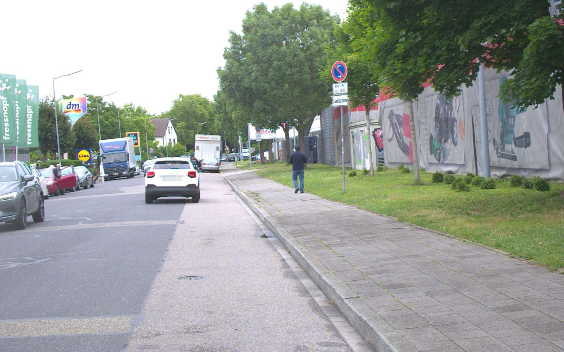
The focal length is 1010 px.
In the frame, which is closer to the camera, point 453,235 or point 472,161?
point 453,235

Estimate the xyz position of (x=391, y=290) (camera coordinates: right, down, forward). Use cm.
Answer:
(110, 116, 990)

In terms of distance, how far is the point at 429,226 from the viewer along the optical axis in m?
16.7

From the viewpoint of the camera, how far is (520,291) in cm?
918

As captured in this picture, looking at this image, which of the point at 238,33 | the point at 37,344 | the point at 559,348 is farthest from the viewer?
the point at 238,33

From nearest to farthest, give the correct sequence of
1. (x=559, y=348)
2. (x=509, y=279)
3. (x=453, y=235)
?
(x=559, y=348), (x=509, y=279), (x=453, y=235)

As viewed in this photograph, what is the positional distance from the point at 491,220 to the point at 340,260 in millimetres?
4037

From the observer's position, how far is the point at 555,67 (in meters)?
15.5

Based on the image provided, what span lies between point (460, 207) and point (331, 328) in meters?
10.8

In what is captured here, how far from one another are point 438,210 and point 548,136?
303 inches

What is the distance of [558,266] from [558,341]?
328 cm

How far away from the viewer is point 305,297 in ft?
35.9

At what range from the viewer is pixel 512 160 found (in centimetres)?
2876

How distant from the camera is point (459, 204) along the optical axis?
65.9 feet

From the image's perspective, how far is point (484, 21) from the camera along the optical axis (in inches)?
645

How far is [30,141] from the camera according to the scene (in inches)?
2348

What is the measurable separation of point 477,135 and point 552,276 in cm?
2352

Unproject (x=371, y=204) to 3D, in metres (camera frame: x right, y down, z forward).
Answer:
(2.09, 0.73, 23.09)

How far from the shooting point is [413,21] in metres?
18.3

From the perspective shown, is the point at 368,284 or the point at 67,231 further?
the point at 67,231

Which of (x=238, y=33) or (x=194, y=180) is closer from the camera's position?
(x=194, y=180)

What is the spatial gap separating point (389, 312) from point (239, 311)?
68.0 inches

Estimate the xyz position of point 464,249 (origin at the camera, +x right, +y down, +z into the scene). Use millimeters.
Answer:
(2376, 984, 12973)
